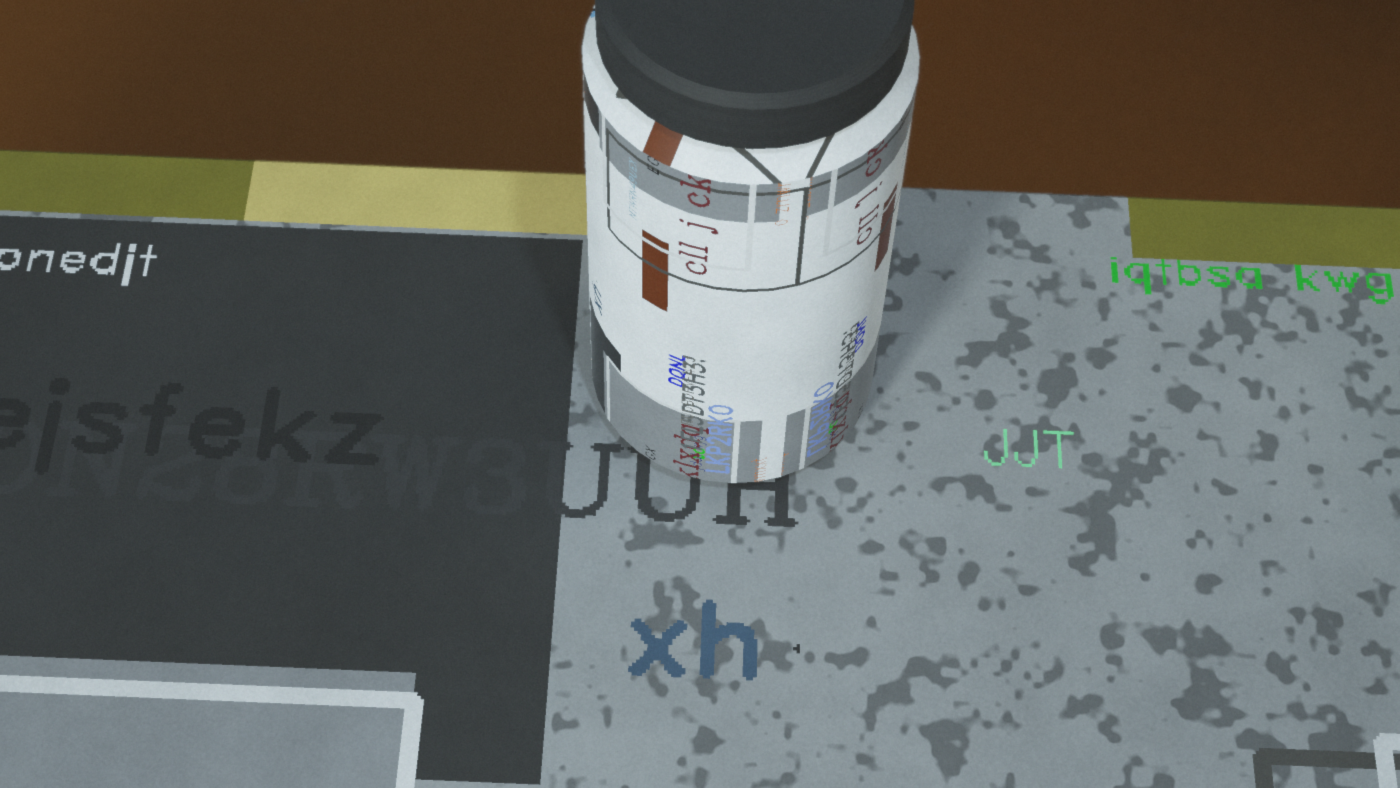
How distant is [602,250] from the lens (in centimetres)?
47.7

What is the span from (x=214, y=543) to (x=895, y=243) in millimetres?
174

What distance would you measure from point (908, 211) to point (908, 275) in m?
0.019

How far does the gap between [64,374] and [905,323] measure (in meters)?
0.193

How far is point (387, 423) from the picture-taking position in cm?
53.3

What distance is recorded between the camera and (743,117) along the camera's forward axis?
419 mm

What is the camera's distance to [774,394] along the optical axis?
0.491 meters

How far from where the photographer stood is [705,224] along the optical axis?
0.443 m

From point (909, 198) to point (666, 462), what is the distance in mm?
100

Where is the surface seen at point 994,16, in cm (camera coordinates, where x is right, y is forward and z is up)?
(19.1, 152.9, 24.4)

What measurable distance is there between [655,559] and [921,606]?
0.192ft

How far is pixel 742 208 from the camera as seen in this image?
437 millimetres

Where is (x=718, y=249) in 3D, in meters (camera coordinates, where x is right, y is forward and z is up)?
(0.004, 0.448, 0.027)

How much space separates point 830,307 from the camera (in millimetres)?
473

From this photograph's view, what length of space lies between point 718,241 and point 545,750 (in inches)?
4.60

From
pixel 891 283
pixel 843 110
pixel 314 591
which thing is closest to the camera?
pixel 843 110

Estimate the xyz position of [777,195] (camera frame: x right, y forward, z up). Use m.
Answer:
(0.014, 0.434, 0.036)

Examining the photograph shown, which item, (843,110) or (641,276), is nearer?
(843,110)

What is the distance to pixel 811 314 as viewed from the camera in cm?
47.1

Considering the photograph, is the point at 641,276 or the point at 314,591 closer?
the point at 641,276

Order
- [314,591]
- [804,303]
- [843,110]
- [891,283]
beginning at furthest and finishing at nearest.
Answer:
[891,283]
[314,591]
[804,303]
[843,110]

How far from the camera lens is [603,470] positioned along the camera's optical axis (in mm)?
527

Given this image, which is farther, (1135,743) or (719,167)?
(1135,743)
